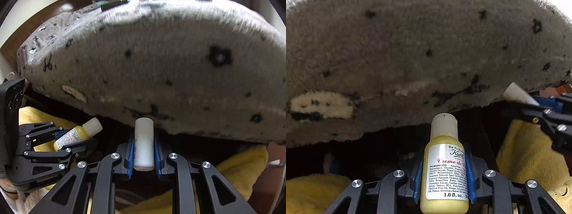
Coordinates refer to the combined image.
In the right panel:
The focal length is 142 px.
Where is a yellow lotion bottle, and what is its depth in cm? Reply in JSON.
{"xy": [445, 166], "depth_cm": 8.3}
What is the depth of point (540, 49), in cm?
17.7
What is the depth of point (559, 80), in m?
0.342
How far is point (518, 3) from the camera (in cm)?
11.7
